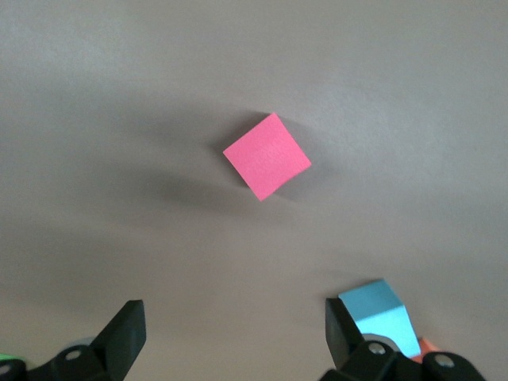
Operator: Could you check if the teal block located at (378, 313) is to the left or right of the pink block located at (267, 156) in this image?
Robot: right
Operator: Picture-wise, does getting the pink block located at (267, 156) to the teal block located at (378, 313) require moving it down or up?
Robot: down
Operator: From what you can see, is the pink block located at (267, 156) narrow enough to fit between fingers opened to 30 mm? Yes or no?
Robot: no
